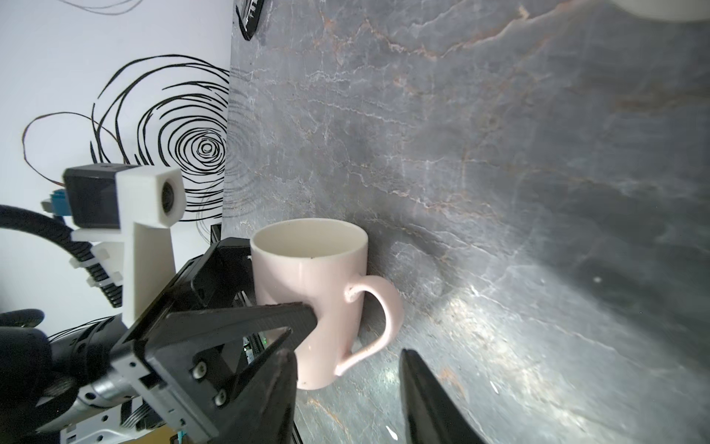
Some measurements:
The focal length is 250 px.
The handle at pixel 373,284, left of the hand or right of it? right
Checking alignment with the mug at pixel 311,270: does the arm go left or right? left
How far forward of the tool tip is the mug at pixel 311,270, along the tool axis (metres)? 0.053 m
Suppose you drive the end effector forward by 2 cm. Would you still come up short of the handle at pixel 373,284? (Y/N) Y
